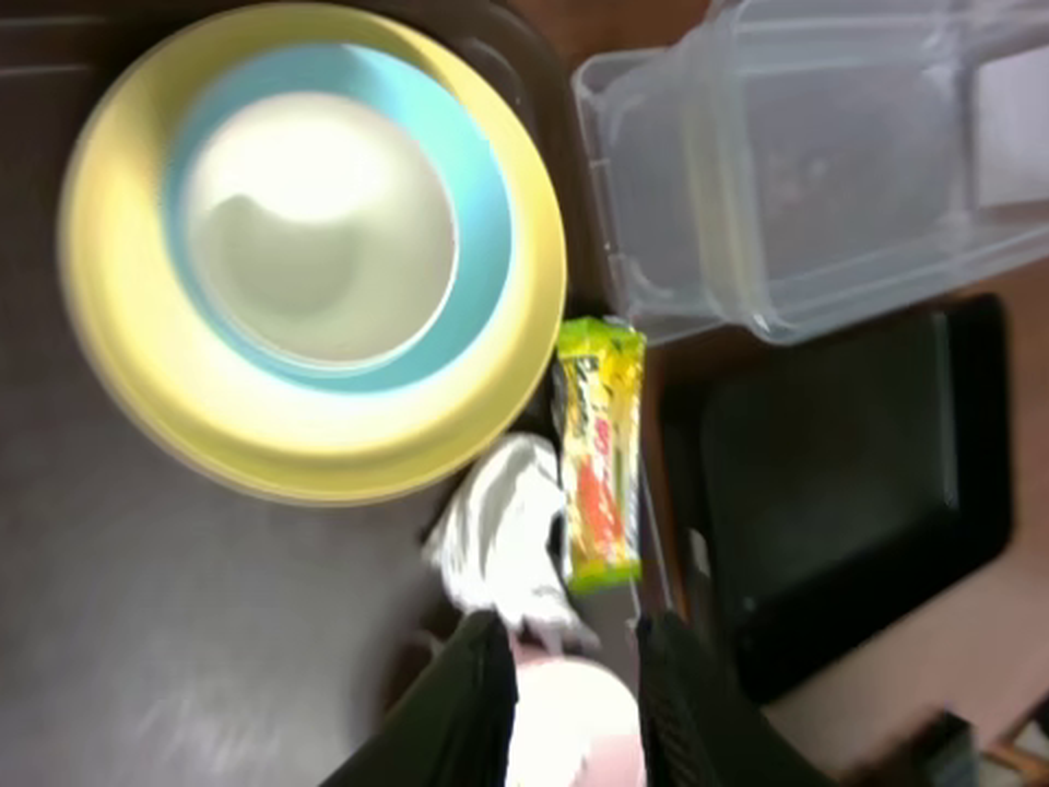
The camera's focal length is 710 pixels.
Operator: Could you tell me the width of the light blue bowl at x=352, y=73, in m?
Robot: Around 0.129 meters.
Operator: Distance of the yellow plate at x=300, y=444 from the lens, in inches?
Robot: Around 11.1 inches.
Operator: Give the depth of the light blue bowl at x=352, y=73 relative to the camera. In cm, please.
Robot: Around 26.8 centimeters.
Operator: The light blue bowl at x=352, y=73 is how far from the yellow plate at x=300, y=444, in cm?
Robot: Around 14.5 centimeters.
